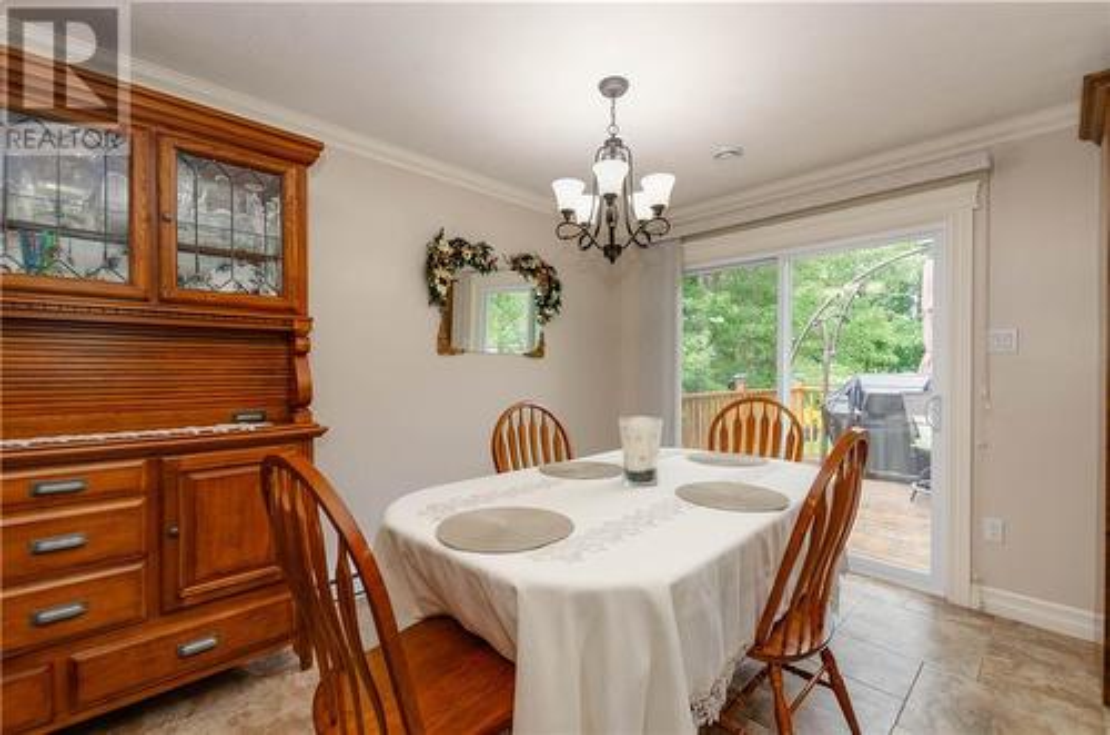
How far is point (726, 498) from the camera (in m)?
1.52
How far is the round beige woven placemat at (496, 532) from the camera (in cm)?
123.4
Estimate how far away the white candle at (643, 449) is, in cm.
169.8
